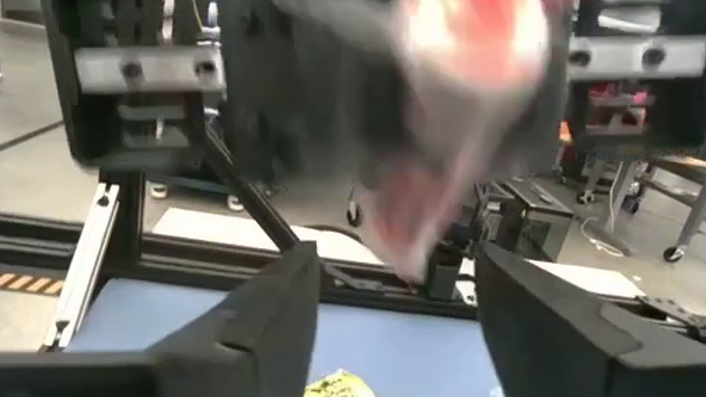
1. Identify the one closer to the camera: the point at (x=661, y=51) or the point at (x=558, y=205).
point at (x=661, y=51)
2. Estimate depth: the point at (x=136, y=254). Measure in cm. Round it. Leave out the unit.
49
3. Between the point at (x=3, y=347) and the point at (x=229, y=257), which is nearer the lens?
point at (x=3, y=347)
